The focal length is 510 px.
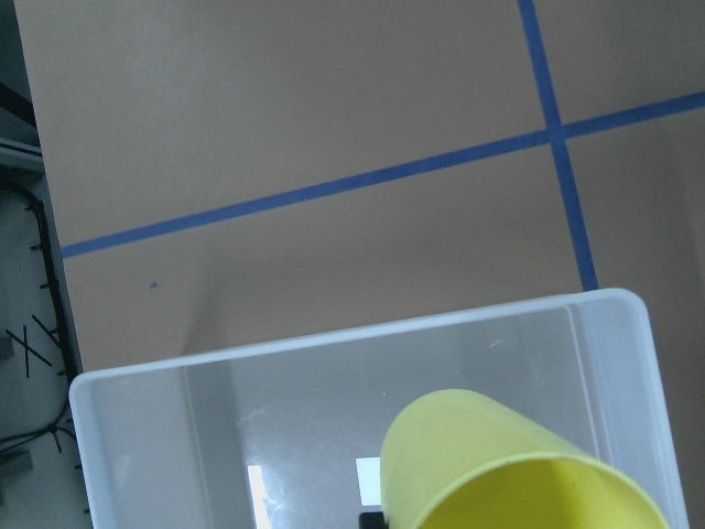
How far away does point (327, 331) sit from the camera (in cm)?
37.1

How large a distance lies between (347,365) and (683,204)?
24.3 cm

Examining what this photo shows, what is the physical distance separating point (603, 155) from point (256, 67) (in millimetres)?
250

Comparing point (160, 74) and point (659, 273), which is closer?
point (659, 273)

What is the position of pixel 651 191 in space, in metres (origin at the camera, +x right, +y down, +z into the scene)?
(0.190, -0.049, 0.326)

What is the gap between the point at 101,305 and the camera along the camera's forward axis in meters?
0.41

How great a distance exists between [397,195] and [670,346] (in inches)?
7.94

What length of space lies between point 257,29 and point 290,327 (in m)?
0.22

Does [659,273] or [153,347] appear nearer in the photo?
[659,273]

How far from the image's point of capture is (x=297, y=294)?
0.38m

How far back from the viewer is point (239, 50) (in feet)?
1.25

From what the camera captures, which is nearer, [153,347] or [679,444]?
[679,444]

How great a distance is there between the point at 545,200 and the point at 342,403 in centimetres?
19.9

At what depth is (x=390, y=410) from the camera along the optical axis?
1.192 ft

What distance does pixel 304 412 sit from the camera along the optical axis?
0.38 meters

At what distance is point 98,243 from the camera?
40.8cm

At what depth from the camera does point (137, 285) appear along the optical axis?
40.2 centimetres

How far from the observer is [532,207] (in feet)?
1.12

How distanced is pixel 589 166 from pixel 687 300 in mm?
104

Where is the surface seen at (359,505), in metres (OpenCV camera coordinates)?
(0.005, 0.170, 0.367)

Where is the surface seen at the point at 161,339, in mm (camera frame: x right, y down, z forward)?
(-149, 56, 399)
